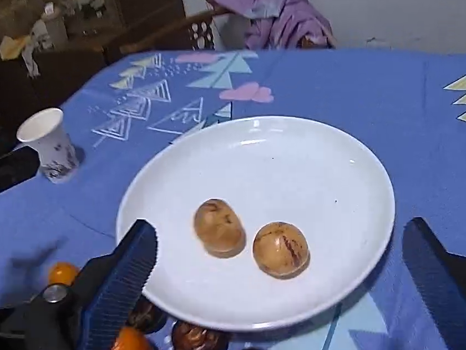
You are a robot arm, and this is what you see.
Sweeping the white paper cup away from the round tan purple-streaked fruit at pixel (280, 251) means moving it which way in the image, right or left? left
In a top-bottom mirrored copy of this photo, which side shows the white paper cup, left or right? left
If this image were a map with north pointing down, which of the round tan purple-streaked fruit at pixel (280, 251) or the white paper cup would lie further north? the round tan purple-streaked fruit
